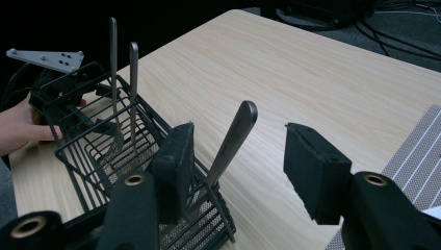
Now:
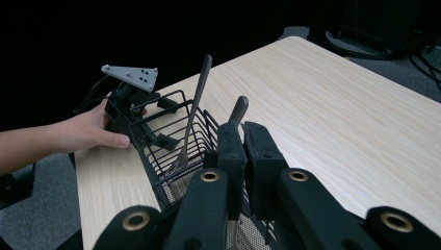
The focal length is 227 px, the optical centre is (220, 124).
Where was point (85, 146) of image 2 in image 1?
[14, 145]
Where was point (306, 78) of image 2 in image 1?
[246, 46]
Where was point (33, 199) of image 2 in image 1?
out of view
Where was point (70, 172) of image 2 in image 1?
hidden
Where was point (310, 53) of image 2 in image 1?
[249, 23]
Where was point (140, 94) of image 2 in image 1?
[65, 79]
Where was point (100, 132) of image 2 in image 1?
[27, 127]
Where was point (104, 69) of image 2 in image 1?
[10, 53]
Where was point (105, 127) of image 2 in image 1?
[36, 122]
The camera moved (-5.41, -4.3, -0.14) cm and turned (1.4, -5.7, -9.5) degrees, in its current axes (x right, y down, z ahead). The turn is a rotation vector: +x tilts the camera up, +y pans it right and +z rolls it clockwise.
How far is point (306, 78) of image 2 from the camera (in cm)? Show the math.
Match in image 1: (246, 46)
Lens distortion: small
Corrected for the turn = (246, 46) rotated by (-1.4, 5.7, 9.5) degrees = (281, 58)
Shift in x = 281 - 306 = -25 px
Pixels from centre = 281 - 220 = 61 px
Depth = (focal length × move right - pixels from centre × move ahead) / shift = (227 × (-5.41) - 61 × (-0.14)) / (-25) = (-1228.07 - (-8.54)) / (-25) = -1219.53 / (-25) = 48.8 cm
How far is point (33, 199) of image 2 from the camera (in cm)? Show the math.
Match in image 1: out of view, so can't triangulate
Depth by eye ≈ 113.9 cm
